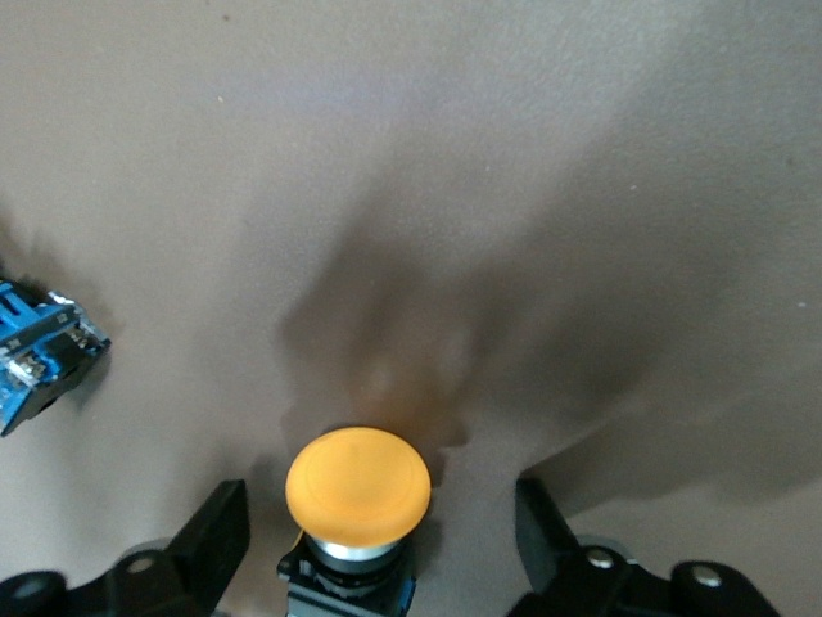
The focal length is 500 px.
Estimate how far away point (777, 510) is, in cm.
12.5
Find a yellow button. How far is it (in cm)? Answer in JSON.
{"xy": [357, 485], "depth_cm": 13.0}
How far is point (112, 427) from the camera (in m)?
0.182
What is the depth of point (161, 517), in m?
0.196
